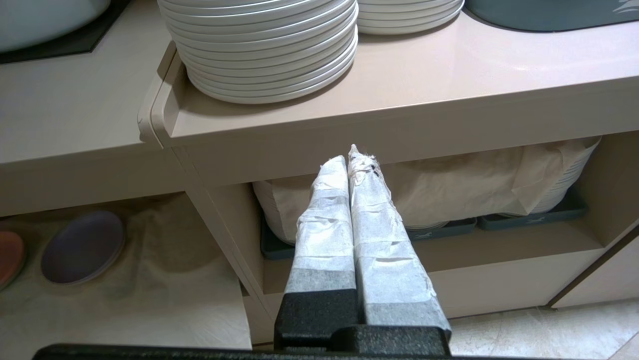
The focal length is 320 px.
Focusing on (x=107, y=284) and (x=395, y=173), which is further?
(x=107, y=284)

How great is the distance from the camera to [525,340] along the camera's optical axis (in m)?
1.10

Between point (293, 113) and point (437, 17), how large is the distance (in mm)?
279

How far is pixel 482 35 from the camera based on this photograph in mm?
470

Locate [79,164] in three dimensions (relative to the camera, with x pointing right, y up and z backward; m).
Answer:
(-0.296, 0.021, -0.394)

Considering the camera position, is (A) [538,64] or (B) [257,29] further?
(A) [538,64]

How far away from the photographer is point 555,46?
1.449ft

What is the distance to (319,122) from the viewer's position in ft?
1.27

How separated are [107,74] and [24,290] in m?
0.62

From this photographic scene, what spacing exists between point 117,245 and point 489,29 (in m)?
0.90

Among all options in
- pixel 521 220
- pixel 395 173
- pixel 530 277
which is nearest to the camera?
pixel 395 173

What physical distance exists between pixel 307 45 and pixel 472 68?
0.743 ft

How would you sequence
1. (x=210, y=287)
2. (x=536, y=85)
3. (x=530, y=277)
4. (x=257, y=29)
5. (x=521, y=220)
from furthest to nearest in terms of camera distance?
(x=530, y=277) > (x=521, y=220) > (x=210, y=287) > (x=536, y=85) > (x=257, y=29)

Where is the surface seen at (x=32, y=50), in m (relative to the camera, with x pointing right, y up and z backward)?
(-0.488, 0.223, -0.542)

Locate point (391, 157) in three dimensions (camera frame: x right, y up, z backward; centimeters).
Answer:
(9.9, 3.3, -44.4)

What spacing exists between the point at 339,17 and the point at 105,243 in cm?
78.4

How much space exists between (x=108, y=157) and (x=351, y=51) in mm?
330

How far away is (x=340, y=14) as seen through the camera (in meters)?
0.36

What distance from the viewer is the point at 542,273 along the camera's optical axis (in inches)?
35.43

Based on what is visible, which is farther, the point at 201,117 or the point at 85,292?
the point at 85,292

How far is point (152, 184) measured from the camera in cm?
44.4

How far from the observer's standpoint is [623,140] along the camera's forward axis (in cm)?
71.9

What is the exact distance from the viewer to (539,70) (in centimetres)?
41.0
